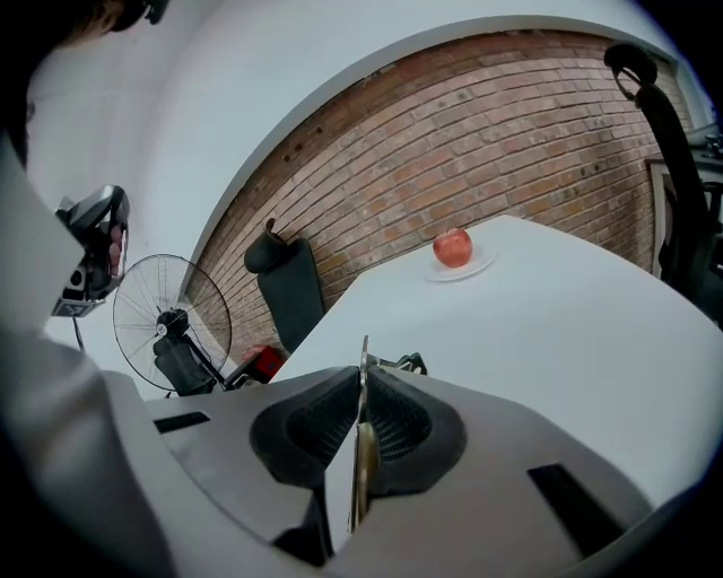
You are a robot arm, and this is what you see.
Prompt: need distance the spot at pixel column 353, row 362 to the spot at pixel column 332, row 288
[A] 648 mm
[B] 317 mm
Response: A

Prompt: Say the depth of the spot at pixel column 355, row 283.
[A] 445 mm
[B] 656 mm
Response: B

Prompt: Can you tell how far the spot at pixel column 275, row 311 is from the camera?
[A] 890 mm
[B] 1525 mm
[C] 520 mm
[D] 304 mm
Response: A

